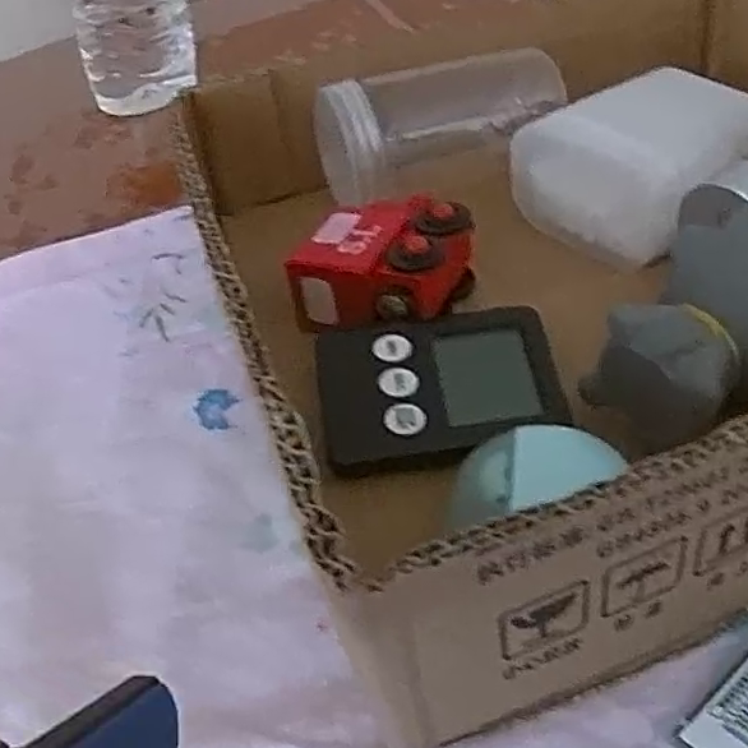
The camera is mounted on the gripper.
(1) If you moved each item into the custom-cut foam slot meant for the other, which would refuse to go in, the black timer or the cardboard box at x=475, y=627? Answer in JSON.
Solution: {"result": "the cardboard box"}
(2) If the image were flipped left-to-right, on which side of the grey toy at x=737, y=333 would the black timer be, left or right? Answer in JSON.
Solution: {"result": "right"}
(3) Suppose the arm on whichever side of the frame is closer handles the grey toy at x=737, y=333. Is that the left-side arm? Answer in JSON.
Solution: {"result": "no"}
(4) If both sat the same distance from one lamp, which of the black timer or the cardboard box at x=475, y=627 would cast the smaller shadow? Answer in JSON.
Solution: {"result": "the black timer"}
